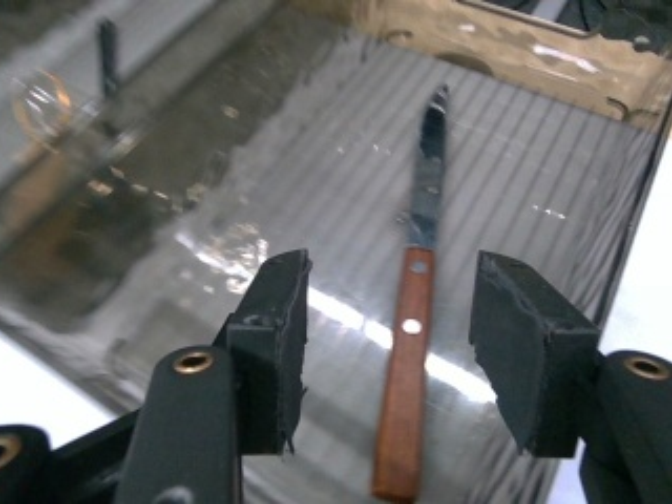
Question: Guess how far the knife @ (416, 305) is from the lens. Round it.
Answer: 19 cm from the camera.

Question: what is the distance from camera to the surface at (64, 91) minus the distance to the surface at (645, 465)
Round it.
Answer: 23 cm.

Question: Does the gap between the lens and the surface at (206, 78) exceed 30 cm? Write 1 for yes and 0 for no.
Answer: 0

Question: So how far away from us is the surface at (318, 47) in this picture? Round it.
Answer: Estimated at 26 cm.

Question: In this picture, how far from the camera is the surface at (103, 282)? Round it.
Answer: The surface at (103, 282) sits about 20 cm away.

Question: Quick check: how far is the surface at (64, 91) from the knife @ (416, 305)? Round it.
Answer: roughly 25 cm

Question: how far away is the surface at (645, 53) from the camera in this shot
Round it.
Answer: About 22 cm from the camera.

